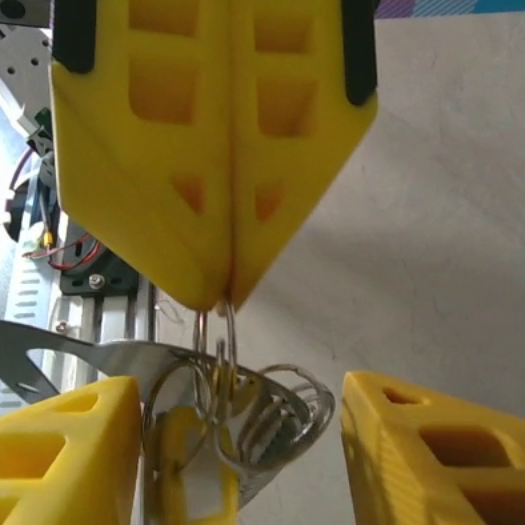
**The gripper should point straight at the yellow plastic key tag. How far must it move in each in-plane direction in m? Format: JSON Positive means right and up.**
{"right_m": -0.007, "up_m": -0.011}

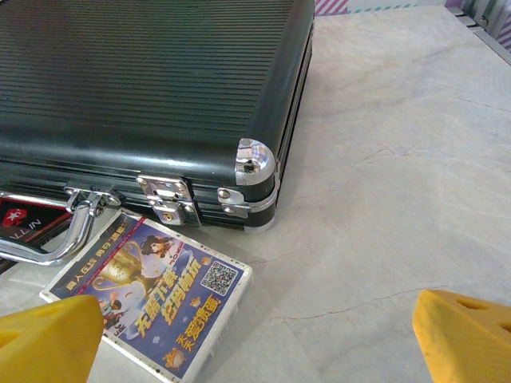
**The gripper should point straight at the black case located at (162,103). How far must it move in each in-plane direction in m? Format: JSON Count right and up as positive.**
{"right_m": -0.050, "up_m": 0.042}

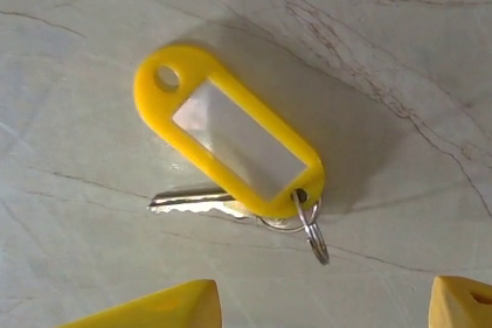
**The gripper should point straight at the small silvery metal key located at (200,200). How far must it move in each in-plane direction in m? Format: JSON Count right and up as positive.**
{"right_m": -0.030, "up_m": 0.008}

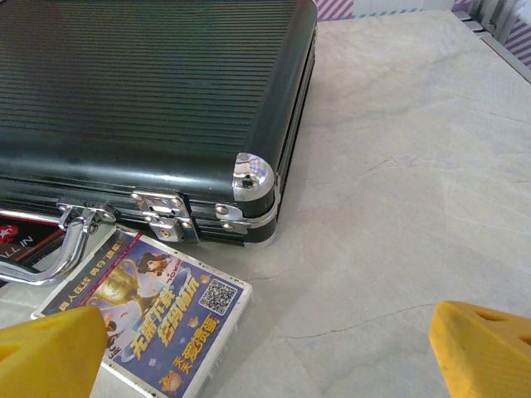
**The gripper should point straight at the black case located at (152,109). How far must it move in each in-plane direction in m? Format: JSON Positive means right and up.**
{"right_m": -0.060, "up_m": 0.040}

